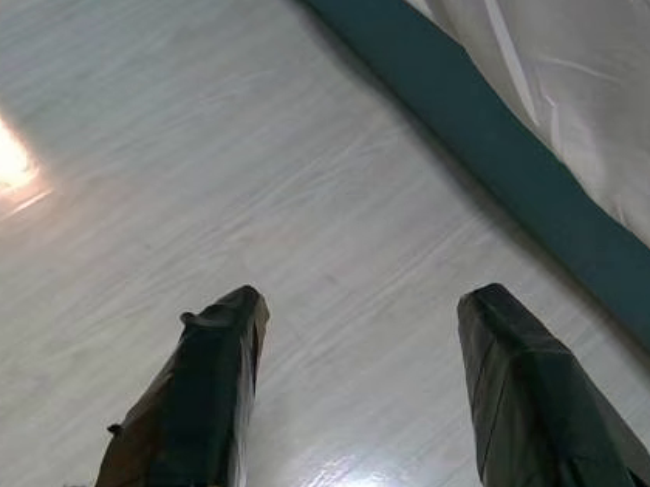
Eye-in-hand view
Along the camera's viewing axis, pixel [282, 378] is 26.0 in out.
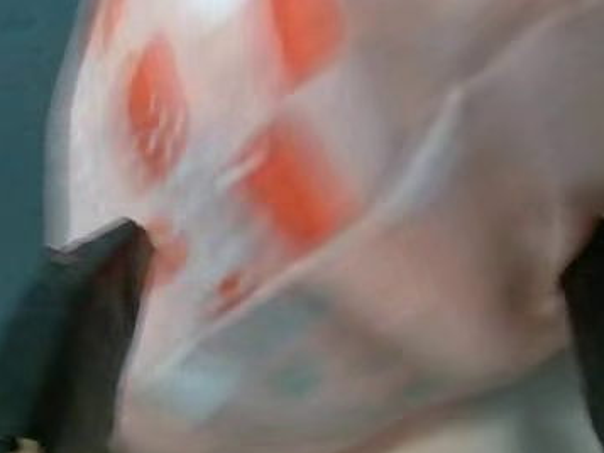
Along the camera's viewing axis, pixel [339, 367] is 5.7 in out.
